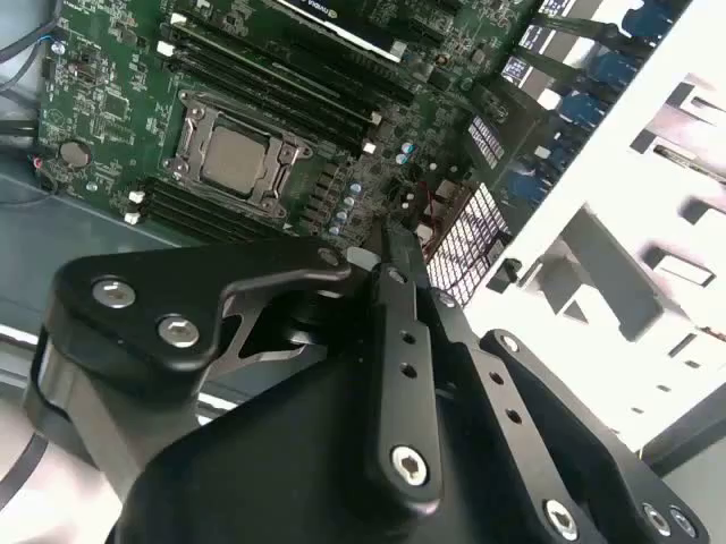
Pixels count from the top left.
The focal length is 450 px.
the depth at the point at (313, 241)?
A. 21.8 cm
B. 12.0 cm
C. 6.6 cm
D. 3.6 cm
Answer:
B.
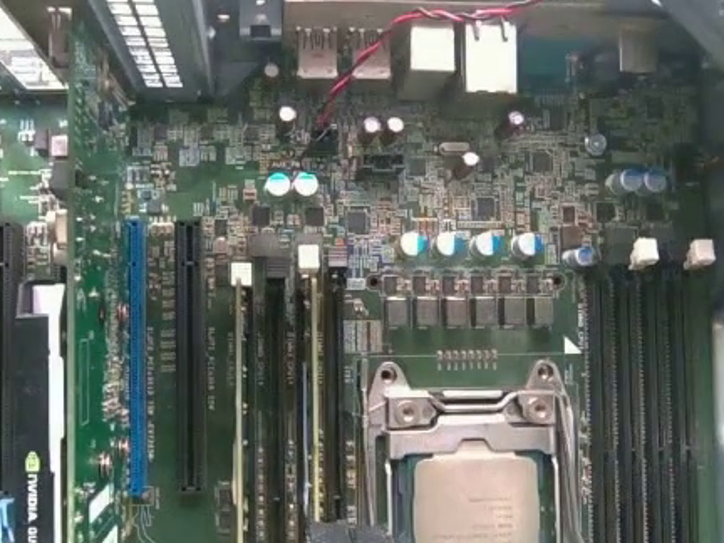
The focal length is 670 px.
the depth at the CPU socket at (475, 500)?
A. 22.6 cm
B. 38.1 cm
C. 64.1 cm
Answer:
A.
